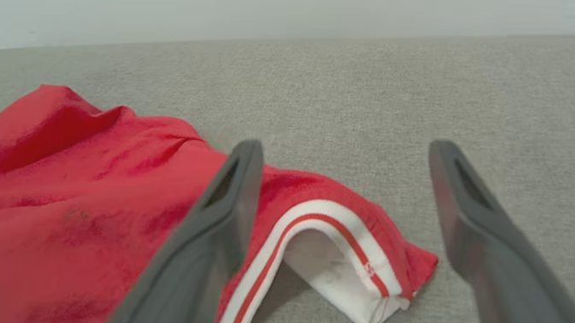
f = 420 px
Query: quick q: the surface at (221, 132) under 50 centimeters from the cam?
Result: yes
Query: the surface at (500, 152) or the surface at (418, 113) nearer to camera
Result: the surface at (500, 152)
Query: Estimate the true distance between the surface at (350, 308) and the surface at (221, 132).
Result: roughly 17.9 centimeters
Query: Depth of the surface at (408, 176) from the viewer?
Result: roughly 26.5 centimeters
